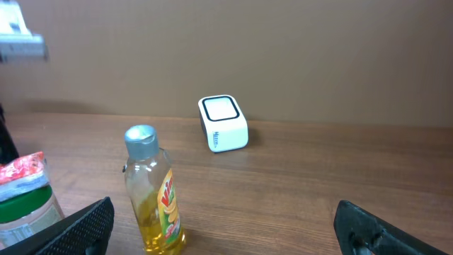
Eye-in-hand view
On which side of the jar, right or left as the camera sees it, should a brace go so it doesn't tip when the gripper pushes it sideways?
left
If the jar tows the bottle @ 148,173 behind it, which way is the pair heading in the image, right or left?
left
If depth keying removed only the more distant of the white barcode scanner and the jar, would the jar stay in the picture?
yes
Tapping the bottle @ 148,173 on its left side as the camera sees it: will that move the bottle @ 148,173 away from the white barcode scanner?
no
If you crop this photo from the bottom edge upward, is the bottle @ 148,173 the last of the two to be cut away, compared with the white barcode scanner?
no
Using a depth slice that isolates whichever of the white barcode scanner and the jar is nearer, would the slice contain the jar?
yes
